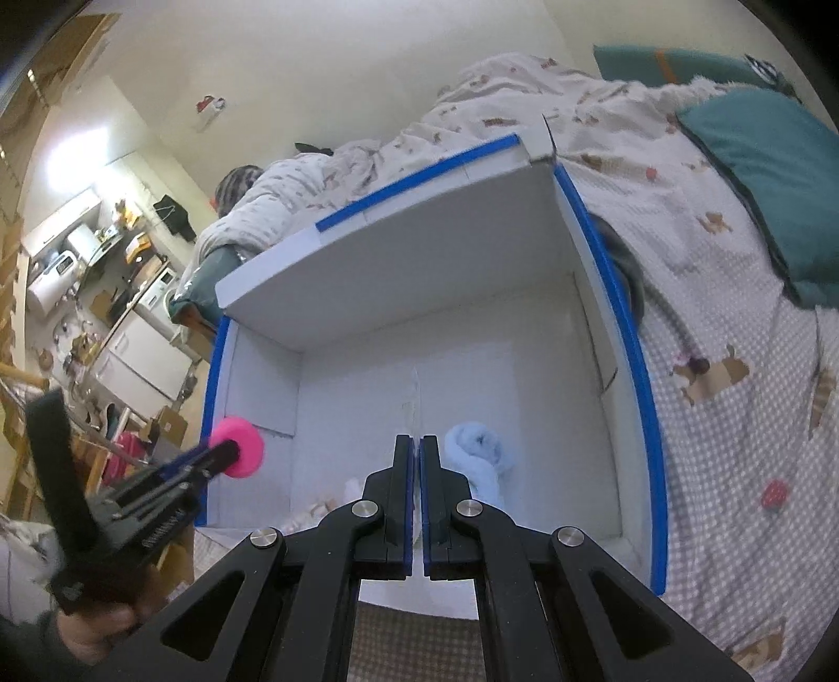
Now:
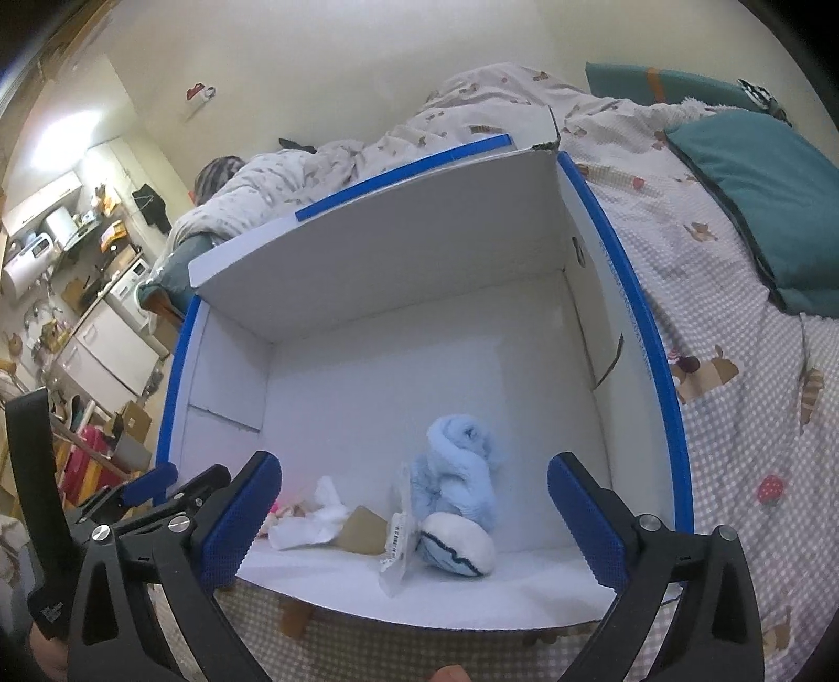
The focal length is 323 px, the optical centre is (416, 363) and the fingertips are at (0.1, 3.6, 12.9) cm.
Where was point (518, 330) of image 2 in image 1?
[530, 337]
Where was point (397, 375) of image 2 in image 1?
[418, 383]
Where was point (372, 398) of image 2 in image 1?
[395, 406]
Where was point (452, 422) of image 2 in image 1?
[465, 430]
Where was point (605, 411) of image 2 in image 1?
[611, 417]
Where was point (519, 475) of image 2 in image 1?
[528, 480]
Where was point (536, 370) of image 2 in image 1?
[546, 376]
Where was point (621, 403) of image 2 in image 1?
[620, 411]
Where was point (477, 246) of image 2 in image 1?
[486, 258]
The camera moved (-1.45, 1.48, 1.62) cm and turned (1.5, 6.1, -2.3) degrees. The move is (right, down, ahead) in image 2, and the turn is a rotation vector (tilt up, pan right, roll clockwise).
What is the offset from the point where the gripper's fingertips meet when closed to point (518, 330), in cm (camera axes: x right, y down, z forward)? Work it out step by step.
Same point in image 1: (530, 337)
Lens distortion: small
With the camera's turn undone = (530, 337) rotated by (-1.5, -6.1, 2.3) degrees = (493, 350)
Parallax in x = 493 - 518 = -25 px
Pixels from centre = 493 - 416 = 77 px
Depth = (focal length · move right - pixels from centre · move ahead) / parallax = (323 · (-1.45) - 77 · 1.62) / (-25) = (-468.35 - 124.74) / (-25) = -593.09 / (-25) = 23.7 cm
Right of the camera ≈ 7.8 cm
Down from the camera ≈ -2.5 cm
From the fingertips = (right, down, depth) - fingertips = (7.8, -2.5, 23.7) - (0.1, 3.6, 12.9) = (7.7, -6.1, 10.8) cm
Would closing now pinch that exact spot? no
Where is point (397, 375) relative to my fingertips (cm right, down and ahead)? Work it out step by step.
Same point in image 1: (418, 383)
Lens distortion: small
With the camera's turn undone = (418, 383) rotated by (-1.5, -6.1, 2.3) degrees = (382, 391)
Parallax in y = 391 - 375 = 16 px
Pixels from centre = 391 - 363 = 28 px
Depth = (focal length · move down - pixels from centre · move ahead) / parallax = (323 · 1.48 - 28 · 1.62) / 16 = (478.04 - 45.36) / 16 = 432.68 / 16 = 27.0 cm
Right of the camera = (x - centre x) · depth / focal length = (397 - 416) · 27.0 / 323 = -1.6 cm
Down from the camera = (y - centre y) · depth / focal length = (375 - 363) · 27.0 / 323 = 1.0 cm
From the fingertips = (right, down, depth) - fingertips = (-1.6, 1.0, 27.0) - (0.1, 3.6, 12.9) = (-1.7, -2.6, 14.1) cm
Would closing now pinch that exact spot? no
